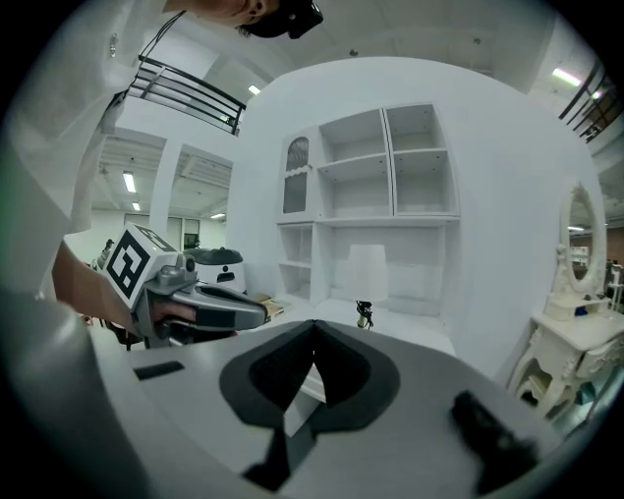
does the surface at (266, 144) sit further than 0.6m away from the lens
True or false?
true
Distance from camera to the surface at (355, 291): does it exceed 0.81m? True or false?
false
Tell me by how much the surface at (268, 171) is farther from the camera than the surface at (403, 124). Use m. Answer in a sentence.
The front-to-back separation from the surface at (403, 124) back to the surface at (268, 171) is 0.76m.
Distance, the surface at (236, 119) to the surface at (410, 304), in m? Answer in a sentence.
Measured in 3D, the distance from the surface at (236, 119) to the surface at (410, 304) is 3.46m.
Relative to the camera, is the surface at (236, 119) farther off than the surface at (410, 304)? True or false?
true
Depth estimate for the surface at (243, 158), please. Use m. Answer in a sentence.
Along the camera's viewing axis, the surface at (243, 158) is 1.74m out.
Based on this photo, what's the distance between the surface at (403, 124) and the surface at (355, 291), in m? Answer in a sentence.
Measured in 3D, the distance from the surface at (403, 124) to the surface at (355, 291) is 1.01m.
